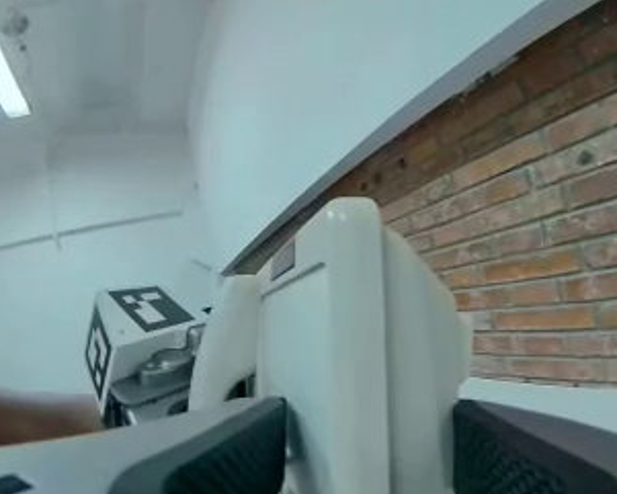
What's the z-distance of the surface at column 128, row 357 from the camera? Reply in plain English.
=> I'd say 19.0cm.
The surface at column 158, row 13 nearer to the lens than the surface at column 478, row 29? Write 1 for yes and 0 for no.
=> 0
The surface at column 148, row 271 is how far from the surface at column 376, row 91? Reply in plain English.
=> About 281.9cm.
